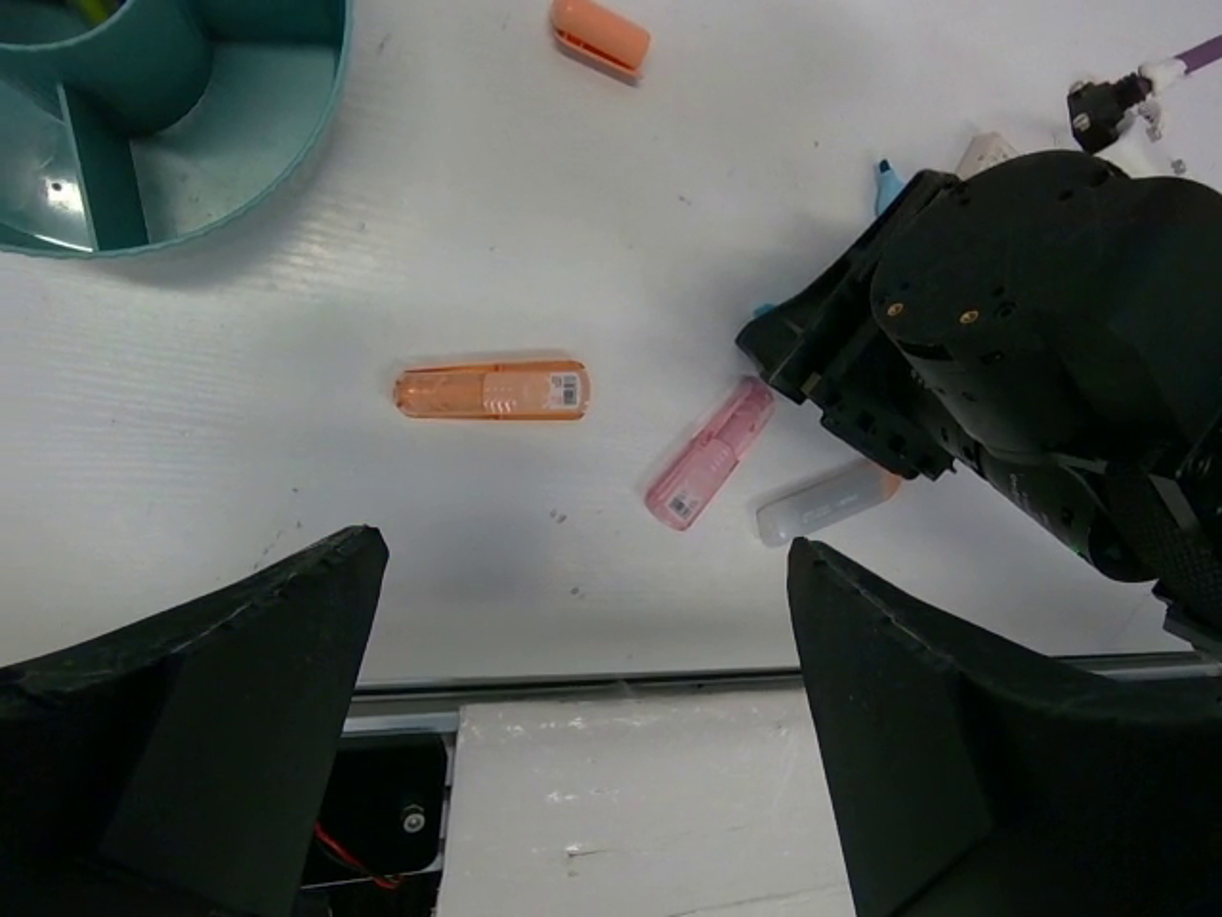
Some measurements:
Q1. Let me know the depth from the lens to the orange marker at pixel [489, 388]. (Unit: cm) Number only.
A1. 32.5

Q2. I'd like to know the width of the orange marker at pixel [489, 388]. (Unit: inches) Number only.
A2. 0.9

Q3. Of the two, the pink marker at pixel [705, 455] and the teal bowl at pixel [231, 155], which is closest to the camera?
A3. teal bowl

